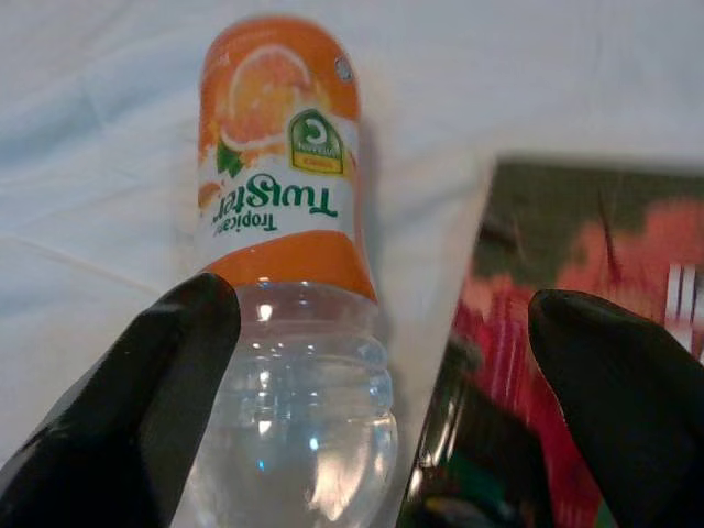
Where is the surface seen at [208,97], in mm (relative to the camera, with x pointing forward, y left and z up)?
(144, 47, 53)

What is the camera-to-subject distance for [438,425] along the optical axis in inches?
4.86

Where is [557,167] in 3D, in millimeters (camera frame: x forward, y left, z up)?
(156, -71, 33)

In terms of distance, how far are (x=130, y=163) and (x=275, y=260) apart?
0.117 meters

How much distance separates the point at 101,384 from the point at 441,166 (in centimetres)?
14.7

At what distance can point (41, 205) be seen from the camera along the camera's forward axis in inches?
7.40

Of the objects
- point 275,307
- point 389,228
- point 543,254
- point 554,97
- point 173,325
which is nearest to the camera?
point 173,325

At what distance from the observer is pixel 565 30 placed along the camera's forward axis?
0.705ft

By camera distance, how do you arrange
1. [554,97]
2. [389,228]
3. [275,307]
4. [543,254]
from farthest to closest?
[554,97]
[389,228]
[543,254]
[275,307]

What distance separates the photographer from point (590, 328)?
0.262 ft

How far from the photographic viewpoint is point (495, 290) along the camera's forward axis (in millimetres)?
138

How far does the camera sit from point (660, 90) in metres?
0.188

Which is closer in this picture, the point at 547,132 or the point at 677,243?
the point at 677,243

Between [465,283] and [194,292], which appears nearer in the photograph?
[194,292]

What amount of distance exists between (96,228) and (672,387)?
19.2cm

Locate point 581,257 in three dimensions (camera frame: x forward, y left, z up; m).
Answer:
(0.136, -0.069, 0.001)

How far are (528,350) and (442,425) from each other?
32 millimetres

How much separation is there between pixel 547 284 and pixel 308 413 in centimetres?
7.9

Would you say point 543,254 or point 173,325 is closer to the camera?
point 173,325

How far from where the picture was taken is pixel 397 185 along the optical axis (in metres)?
0.176

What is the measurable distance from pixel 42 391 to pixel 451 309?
13.9cm

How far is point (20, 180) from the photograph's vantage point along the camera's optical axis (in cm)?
19.5

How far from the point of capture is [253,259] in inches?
4.73
